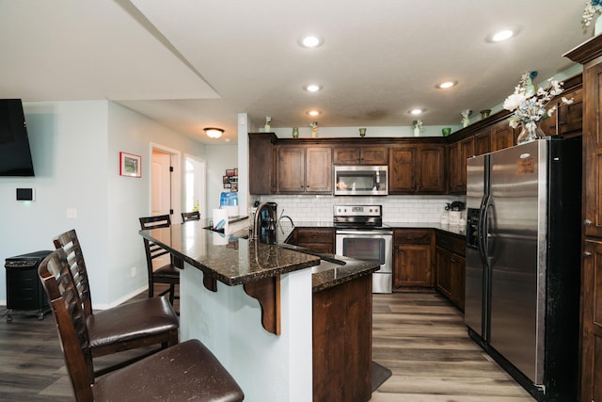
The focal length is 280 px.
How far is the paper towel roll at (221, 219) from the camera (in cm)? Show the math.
Edges: (223, 208), (223, 233)
Real span ≈ 19.7 cm
Span in the image = 233 - 208 = 25 px
Distance = focal length · real span / span in the image = 280 · 19.7 / 25 = 220.6 cm
